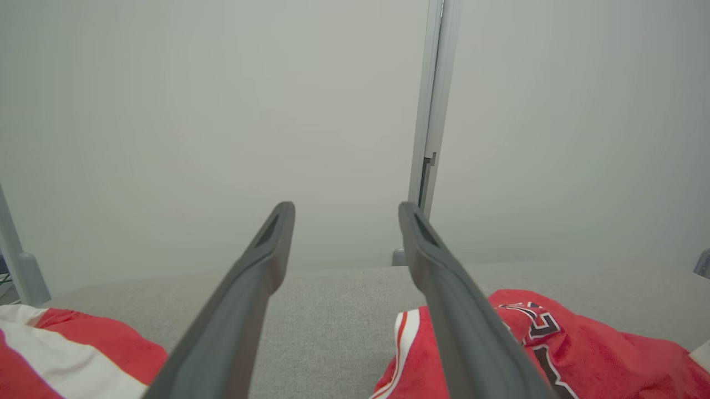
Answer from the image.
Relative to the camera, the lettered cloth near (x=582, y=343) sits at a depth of 23cm.
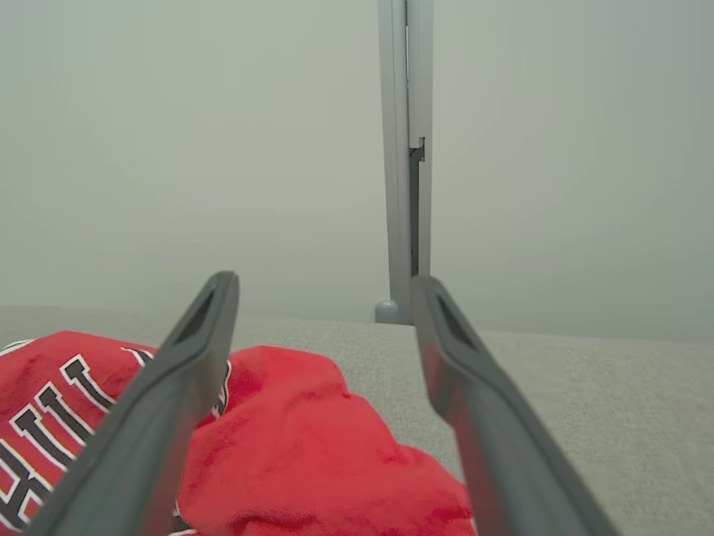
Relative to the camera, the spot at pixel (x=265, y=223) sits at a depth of 72cm.
